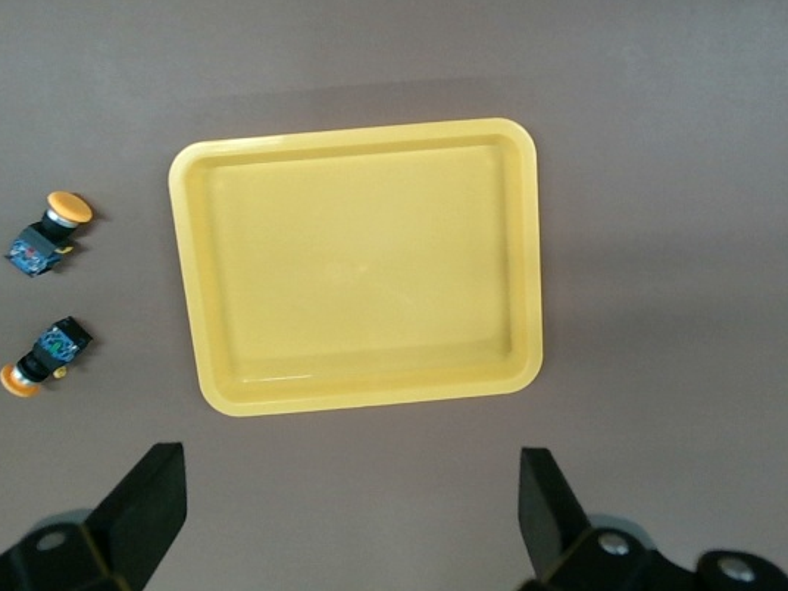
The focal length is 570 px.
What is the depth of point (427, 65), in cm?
52.8
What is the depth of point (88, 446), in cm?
58.7
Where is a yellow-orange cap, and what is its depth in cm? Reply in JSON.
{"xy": [66, 205], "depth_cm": 52.0}
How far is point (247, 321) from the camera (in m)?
0.567
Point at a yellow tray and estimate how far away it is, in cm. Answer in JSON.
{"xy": [360, 263], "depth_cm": 55.9}
